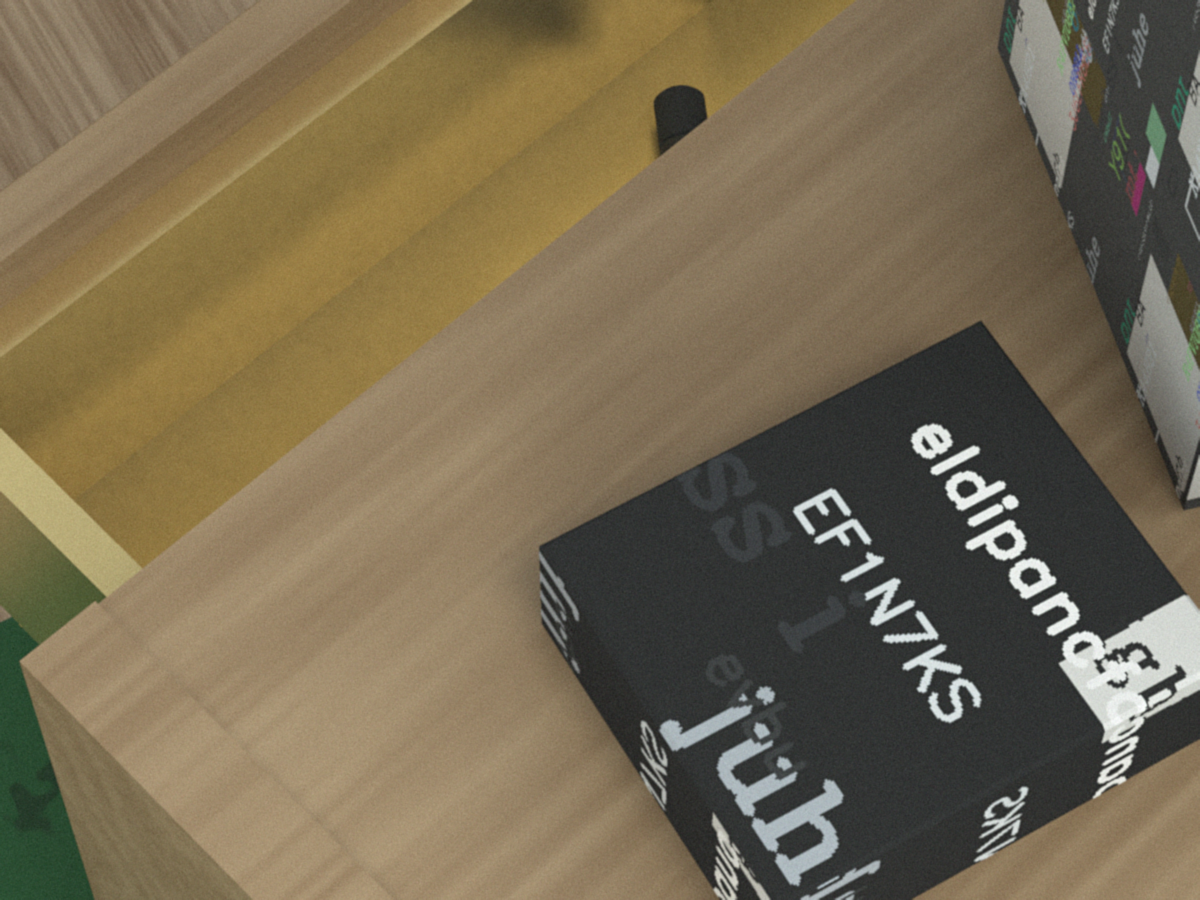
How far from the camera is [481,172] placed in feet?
2.396

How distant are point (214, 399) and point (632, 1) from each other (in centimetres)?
11.8

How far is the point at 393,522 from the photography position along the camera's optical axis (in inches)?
23.13

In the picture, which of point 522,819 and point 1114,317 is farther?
point 1114,317

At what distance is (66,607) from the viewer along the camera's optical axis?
64.5cm

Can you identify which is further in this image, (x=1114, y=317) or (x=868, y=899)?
(x=1114, y=317)

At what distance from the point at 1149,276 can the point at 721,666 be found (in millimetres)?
98

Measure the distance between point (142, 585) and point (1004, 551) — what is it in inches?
5.52

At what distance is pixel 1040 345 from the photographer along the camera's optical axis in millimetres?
604

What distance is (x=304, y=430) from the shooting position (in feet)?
2.308

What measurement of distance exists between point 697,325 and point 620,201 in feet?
0.093

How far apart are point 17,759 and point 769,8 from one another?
0.235 meters

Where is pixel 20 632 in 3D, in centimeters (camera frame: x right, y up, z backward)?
(-13.1, -4.1, -81.0)

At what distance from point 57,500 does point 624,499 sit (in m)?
0.106

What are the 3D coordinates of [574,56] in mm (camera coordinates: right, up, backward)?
(-5, 80, -727)

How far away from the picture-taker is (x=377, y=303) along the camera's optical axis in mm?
718

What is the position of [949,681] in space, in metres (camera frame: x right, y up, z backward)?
(0.053, -0.035, -0.542)

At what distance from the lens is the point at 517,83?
0.716 meters

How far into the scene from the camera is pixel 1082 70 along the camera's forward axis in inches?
23.08

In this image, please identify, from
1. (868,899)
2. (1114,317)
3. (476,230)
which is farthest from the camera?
(476,230)

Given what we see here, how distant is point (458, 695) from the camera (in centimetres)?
57.2

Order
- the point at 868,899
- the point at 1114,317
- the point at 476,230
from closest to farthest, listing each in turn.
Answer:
the point at 868,899, the point at 1114,317, the point at 476,230
